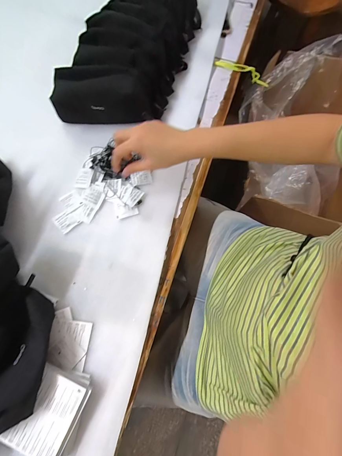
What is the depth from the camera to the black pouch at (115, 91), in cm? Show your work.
Opposite edges: (50, 98), (167, 98)
Real size across the view ≈ 23.7 cm
Apparent size = 167 - 50 = 117 px
Focal length ≈ 220 px
Depth = focal length * real size / apparent size = 220 * 23.7 / 117 = 44.6 cm
